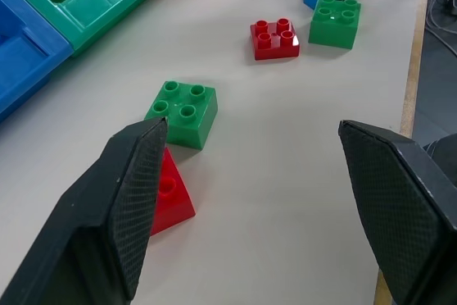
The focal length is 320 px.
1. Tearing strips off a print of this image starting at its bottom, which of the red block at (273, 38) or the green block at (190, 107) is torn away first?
The green block.
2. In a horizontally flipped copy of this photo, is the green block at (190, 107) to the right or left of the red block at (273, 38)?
Right.
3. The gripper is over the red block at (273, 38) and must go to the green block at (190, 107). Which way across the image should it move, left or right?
Left.
